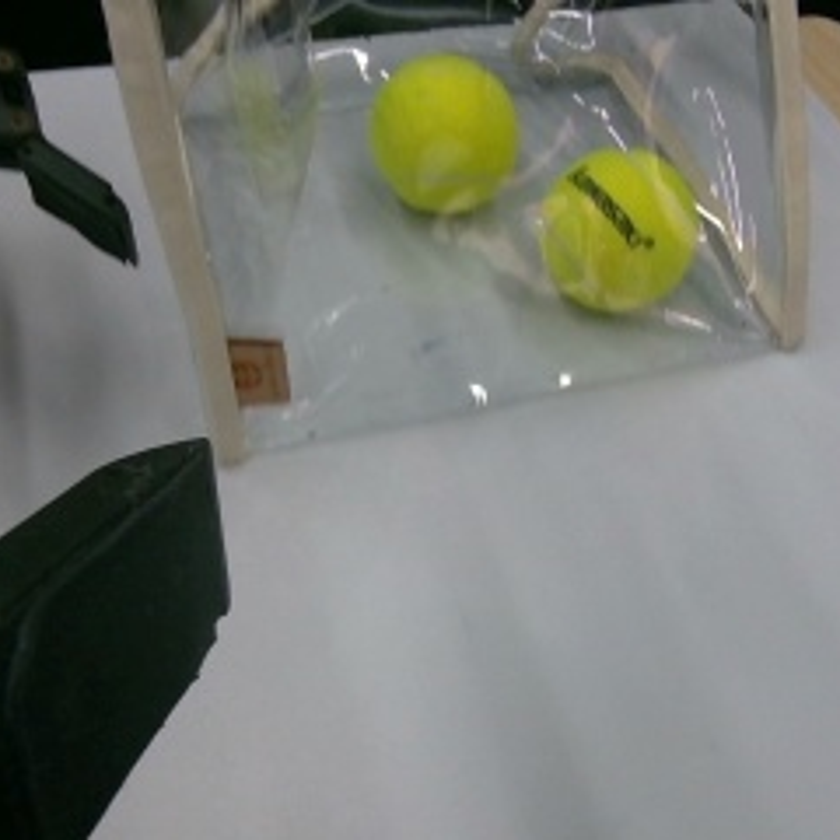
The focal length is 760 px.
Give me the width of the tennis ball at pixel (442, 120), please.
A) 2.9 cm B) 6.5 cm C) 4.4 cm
B)

